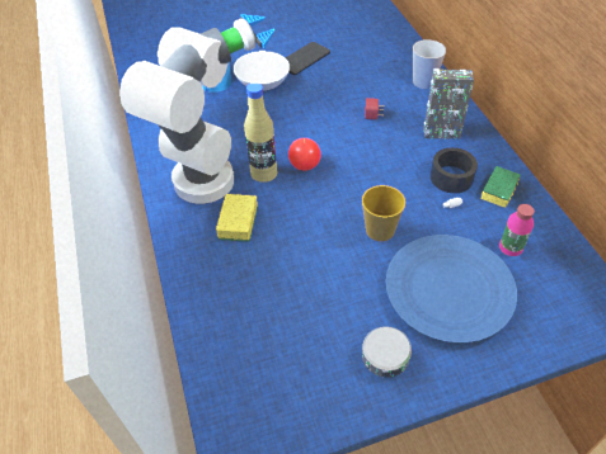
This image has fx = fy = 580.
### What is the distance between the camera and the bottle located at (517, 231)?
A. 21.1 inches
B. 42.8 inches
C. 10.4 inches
B. 42.8 inches

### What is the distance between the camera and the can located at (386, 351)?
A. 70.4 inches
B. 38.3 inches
B. 38.3 inches

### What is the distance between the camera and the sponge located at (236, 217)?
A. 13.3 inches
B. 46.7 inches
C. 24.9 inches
B. 46.7 inches

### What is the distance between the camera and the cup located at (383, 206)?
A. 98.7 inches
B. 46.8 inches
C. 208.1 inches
B. 46.8 inches

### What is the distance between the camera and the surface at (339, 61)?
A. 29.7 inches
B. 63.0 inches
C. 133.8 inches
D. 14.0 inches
B. 63.0 inches

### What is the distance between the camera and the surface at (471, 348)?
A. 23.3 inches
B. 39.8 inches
B. 39.8 inches

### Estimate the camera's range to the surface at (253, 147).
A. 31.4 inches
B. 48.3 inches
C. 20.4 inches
B. 48.3 inches

